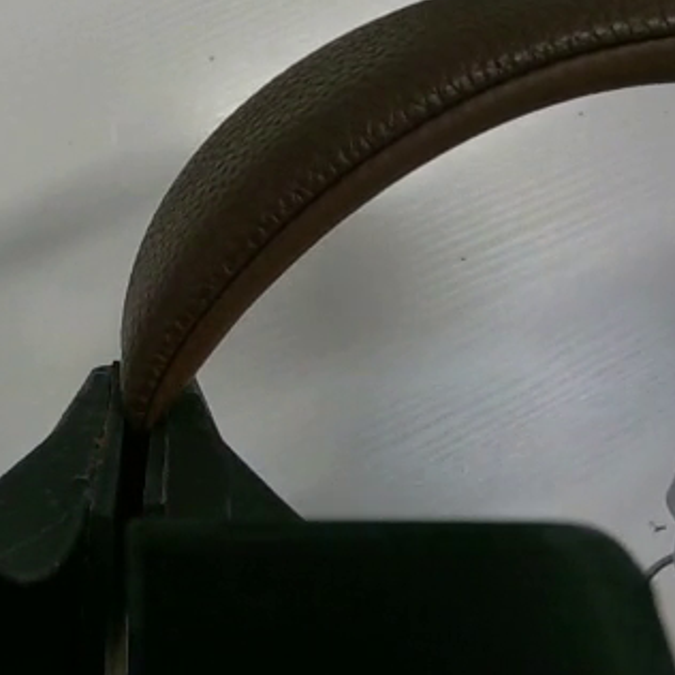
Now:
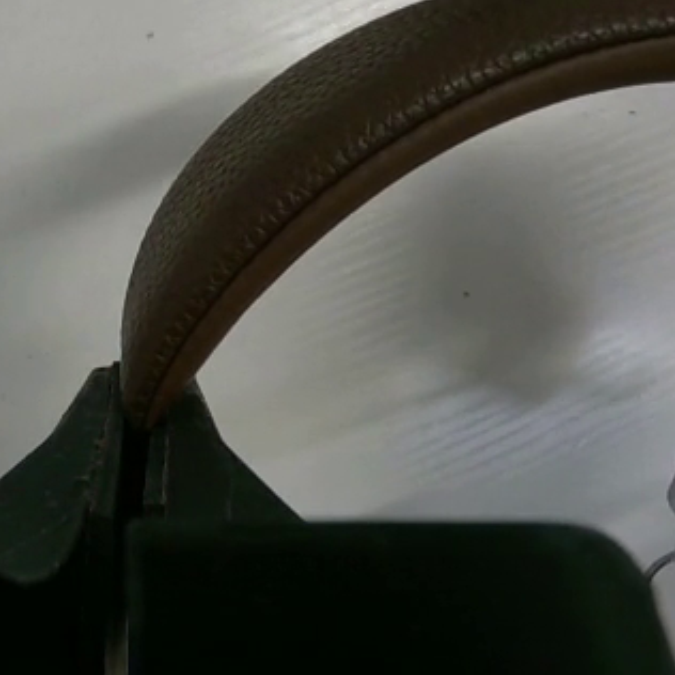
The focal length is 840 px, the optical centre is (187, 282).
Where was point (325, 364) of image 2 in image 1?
[355, 317]
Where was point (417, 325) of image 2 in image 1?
[426, 284]
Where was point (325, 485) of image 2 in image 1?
[359, 419]
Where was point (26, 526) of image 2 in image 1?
on the gripper
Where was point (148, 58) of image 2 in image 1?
[210, 76]
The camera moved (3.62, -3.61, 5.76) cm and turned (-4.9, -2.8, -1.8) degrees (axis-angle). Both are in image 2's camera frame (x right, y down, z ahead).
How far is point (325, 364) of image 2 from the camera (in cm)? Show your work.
Same point in image 1: (355, 317)
Lens distortion: small
Corrected for the turn = (355, 317) rotated by (4.9, 2.8, 1.8) degrees = (398, 251)
Shift in y = 251 − 364 = -113 px
Pixels from centre = 251 − 282 = -31 px
Depth = (focal length × move down − pixels from centre × move ahead) / shift = (840 × (-3.61) − (-31) × 5.76) / (-113) = (-3032.4 − (-178.56)) / (-113) = -2853.84 / (-113) = 25.3 cm
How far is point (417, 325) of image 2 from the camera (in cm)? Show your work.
Same point in image 1: (426, 284)
Lens distortion: small
Corrected for the turn = (426, 284) rotated by (4.9, 2.8, 1.8) degrees = (473, 220)
Shift in y = 220 − 325 = -105 px
Pixels from centre = 220 − 282 = -62 px
Depth = (focal length × move down − pixels from centre × move ahead) / shift = (840 × (-3.61) − (-62) × 5.76) / (-105) = (-3032.4 − (-357.12)) / (-105) = -2675.28 / (-105) = 25.5 cm
